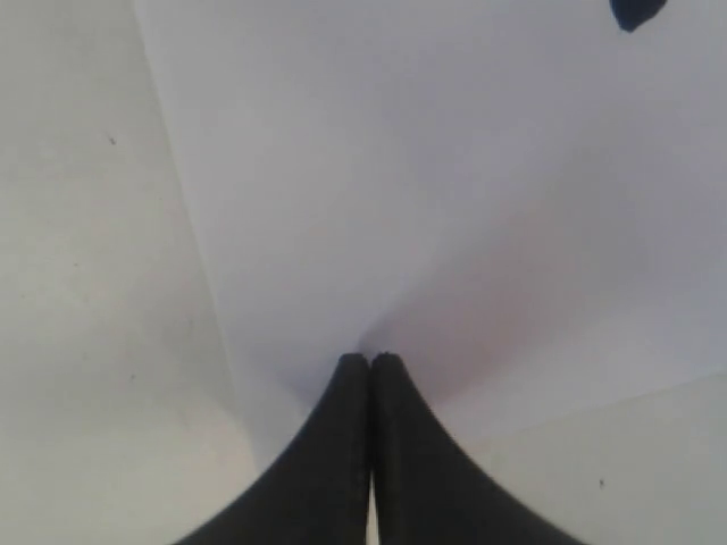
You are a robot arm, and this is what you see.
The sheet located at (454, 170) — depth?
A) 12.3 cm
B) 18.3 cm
A
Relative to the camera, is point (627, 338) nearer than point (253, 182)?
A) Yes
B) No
B
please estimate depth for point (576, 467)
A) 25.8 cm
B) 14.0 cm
B
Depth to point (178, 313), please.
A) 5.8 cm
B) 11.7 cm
B
